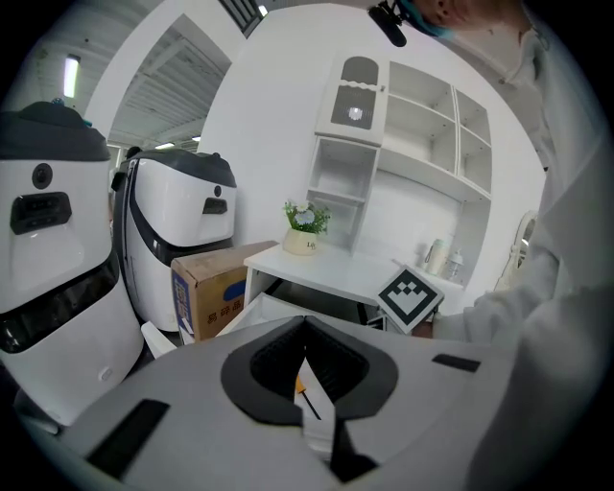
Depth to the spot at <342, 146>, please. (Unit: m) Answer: I'd say 0.58m.
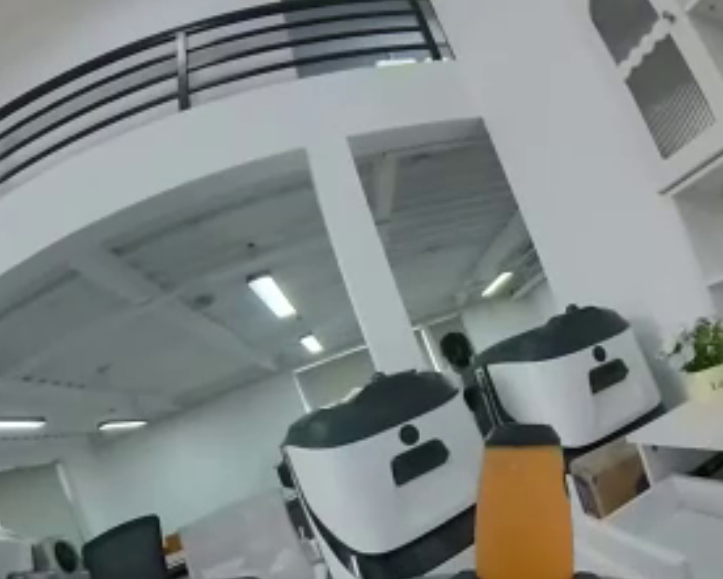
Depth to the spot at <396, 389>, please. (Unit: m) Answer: I'd say 1.06m.
